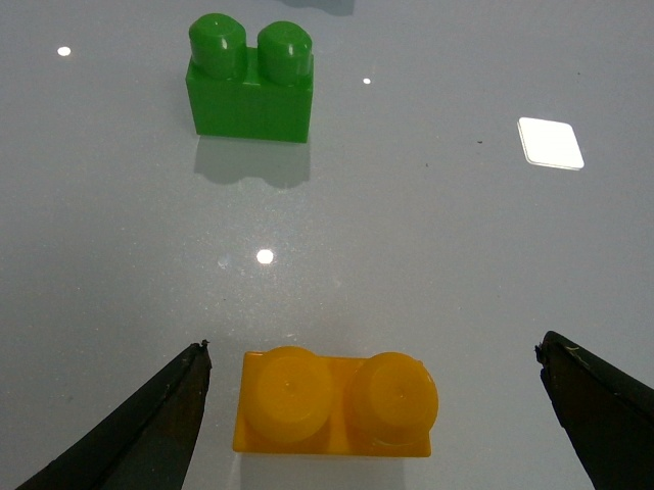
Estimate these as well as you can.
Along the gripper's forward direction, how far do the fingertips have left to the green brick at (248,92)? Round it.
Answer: For the fingertips to be even with the green brick at (248,92), the arm must advance 14cm.
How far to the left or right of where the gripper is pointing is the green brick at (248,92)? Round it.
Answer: The lateral move that lines the hand up with the green brick at (248,92) is 5cm left.
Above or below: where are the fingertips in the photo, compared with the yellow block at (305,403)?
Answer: The fingertips appear above the yellow block at (305,403) in the photo.
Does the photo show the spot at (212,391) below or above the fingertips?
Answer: The spot at (212,391) appears below the fingertips in the photo.
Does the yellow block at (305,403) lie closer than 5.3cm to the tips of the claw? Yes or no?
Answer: Yes.
